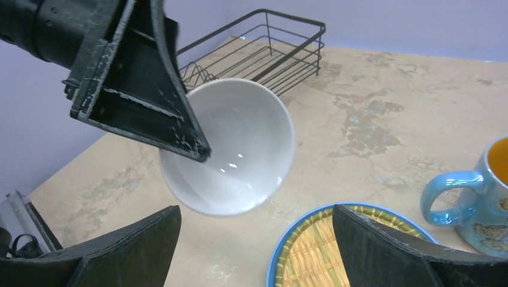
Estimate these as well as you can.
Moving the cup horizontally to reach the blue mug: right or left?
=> right
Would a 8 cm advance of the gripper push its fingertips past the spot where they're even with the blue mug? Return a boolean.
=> true
